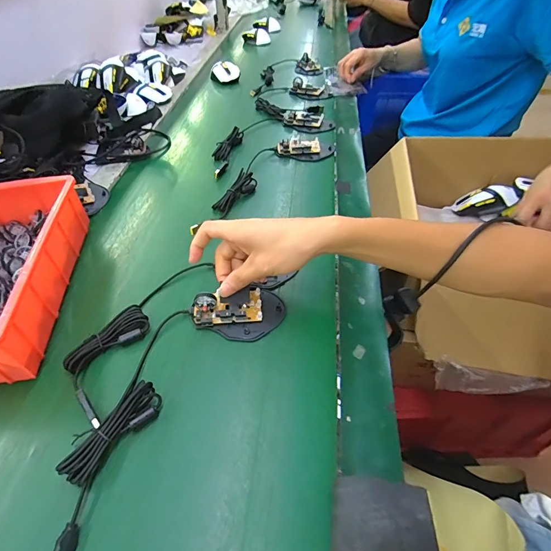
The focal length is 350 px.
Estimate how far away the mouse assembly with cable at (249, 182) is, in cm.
62.2
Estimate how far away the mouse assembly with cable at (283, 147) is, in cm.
72.3
